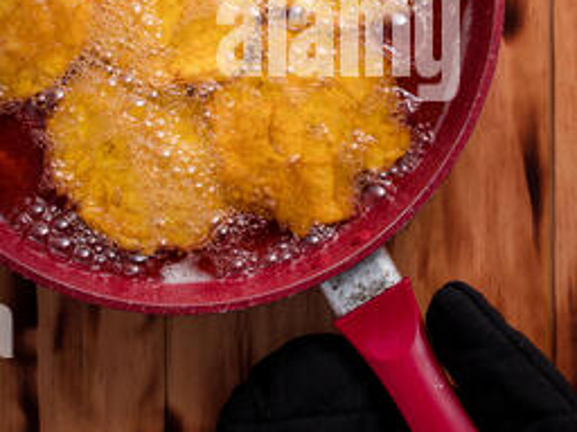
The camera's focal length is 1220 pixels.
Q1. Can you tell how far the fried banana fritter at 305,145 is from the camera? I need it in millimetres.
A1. 470 mm

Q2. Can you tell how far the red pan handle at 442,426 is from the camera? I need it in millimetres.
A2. 469 mm

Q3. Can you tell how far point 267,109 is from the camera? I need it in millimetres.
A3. 472 mm

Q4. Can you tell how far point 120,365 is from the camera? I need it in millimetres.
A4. 511 mm

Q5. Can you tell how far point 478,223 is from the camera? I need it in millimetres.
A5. 514 mm

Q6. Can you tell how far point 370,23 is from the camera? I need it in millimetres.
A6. 475 mm

